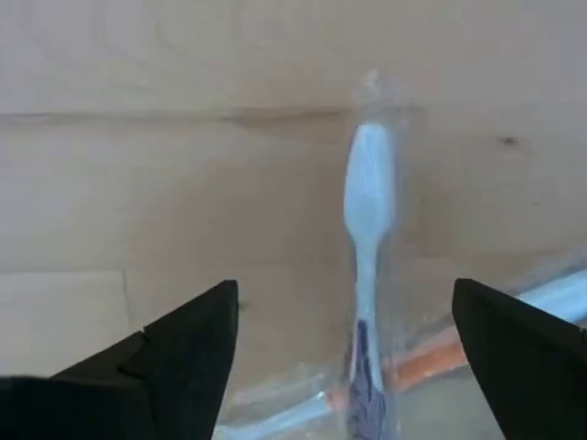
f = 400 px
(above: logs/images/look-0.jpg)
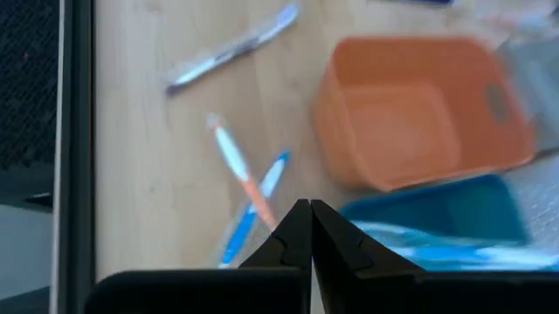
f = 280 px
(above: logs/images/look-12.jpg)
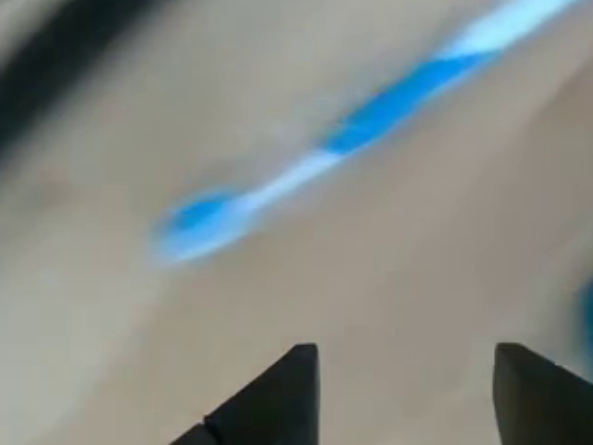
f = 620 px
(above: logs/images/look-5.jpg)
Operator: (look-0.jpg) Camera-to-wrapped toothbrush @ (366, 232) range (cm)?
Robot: 11.9
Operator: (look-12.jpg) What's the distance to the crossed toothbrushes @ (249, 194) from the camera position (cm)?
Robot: 26.3
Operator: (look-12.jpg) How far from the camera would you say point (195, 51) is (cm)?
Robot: 29.9
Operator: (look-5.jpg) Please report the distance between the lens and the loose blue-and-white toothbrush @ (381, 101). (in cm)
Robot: 20.9
